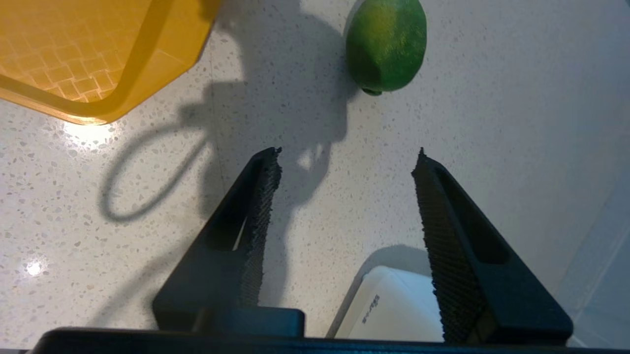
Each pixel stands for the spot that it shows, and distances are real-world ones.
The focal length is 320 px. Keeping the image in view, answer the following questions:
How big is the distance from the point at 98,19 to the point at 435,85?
0.303 meters

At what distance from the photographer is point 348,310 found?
1.167 feet

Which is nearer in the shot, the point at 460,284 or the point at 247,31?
the point at 460,284

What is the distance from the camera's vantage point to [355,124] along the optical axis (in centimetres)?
31.2

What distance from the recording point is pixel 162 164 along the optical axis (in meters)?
0.248

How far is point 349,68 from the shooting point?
276 mm

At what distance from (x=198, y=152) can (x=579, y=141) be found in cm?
56.6

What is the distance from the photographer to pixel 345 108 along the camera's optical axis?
0.991 ft

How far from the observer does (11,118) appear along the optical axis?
20.2 centimetres

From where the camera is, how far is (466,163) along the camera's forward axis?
0.398 meters

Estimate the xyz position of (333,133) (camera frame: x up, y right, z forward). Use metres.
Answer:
(0.042, 0.016, 0.305)

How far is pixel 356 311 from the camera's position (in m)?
0.345

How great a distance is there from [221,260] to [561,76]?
20.68 inches

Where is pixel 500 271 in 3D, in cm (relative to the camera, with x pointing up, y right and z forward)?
(-2.4, 4.6, 7.9)

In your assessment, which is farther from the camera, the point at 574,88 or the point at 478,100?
the point at 574,88

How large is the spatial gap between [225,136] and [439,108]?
0.235 metres

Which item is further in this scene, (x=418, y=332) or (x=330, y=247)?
(x=330, y=247)
